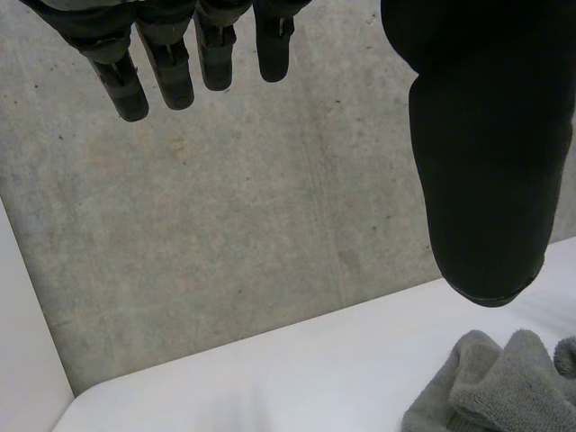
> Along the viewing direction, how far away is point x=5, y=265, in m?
0.583
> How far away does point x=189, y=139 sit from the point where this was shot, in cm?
66.9
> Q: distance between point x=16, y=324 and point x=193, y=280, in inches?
11.4
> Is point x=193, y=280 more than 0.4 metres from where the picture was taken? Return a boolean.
true
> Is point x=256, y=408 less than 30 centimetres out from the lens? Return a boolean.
false
